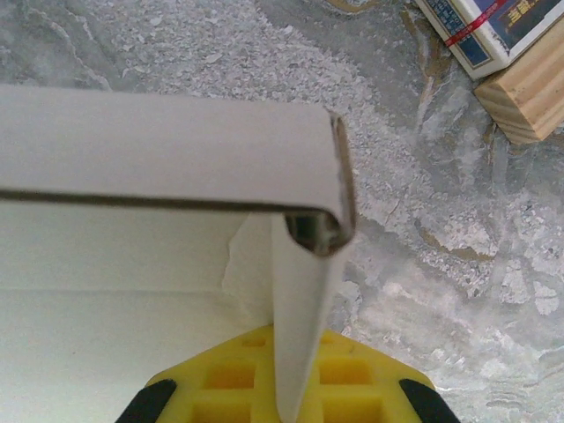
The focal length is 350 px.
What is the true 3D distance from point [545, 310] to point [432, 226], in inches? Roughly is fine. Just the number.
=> 3
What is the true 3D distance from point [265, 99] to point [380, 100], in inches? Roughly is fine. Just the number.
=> 2
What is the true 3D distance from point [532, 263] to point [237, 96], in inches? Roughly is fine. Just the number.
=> 6
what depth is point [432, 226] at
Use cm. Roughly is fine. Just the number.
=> 14
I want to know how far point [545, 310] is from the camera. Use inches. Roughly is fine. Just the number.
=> 6
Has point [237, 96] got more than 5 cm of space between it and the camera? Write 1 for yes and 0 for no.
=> 1
